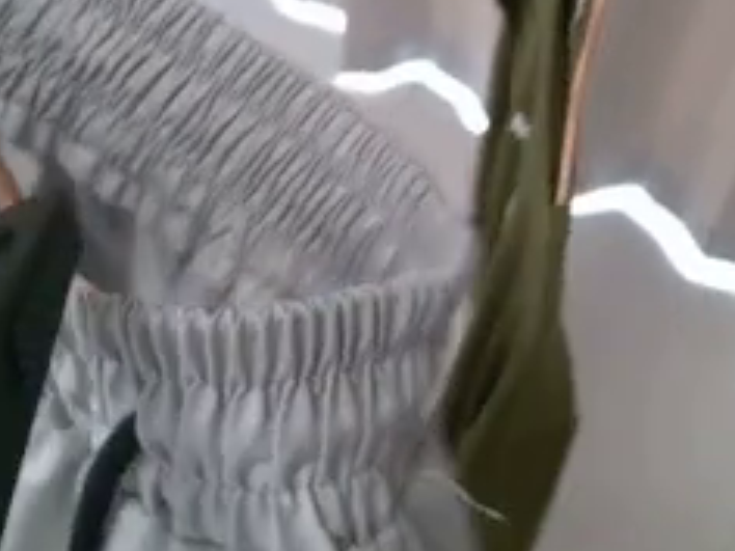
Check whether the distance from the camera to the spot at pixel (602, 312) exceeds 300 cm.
No.
